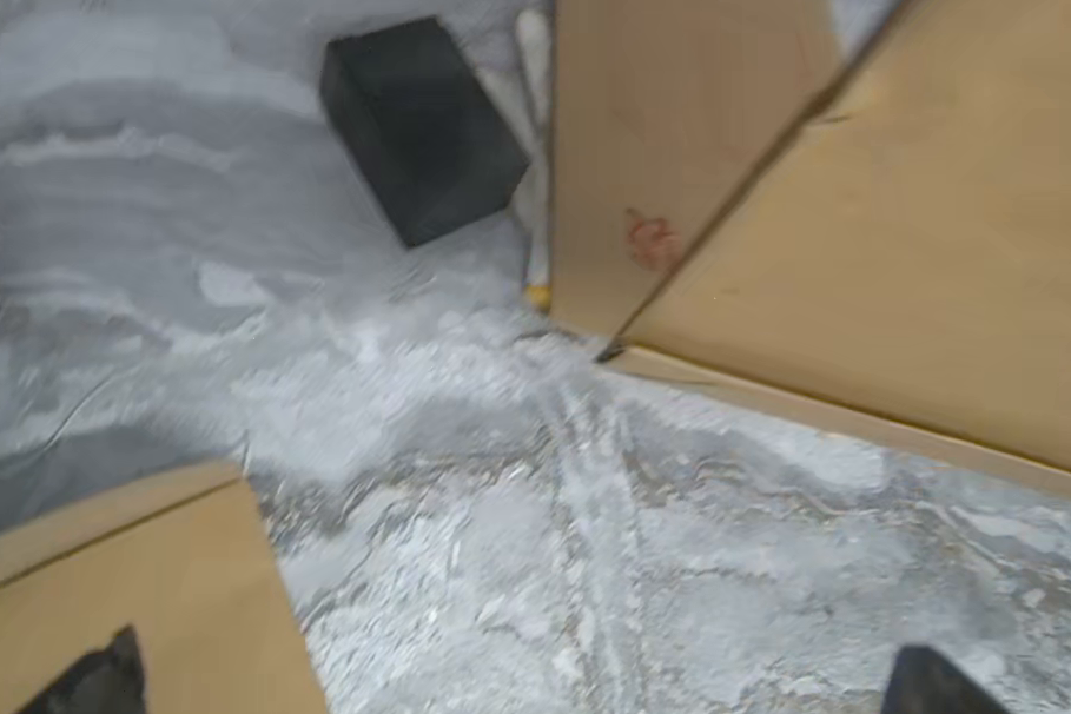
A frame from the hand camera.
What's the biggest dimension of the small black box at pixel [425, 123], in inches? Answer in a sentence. Tip to tip, the small black box at pixel [425, 123] measures about 4.7in.
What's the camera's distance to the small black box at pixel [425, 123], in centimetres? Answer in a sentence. The camera is separated from the small black box at pixel [425, 123] by 42.2cm.
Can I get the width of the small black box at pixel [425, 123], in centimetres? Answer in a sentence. The small black box at pixel [425, 123] is approximately 8.2cm in width.
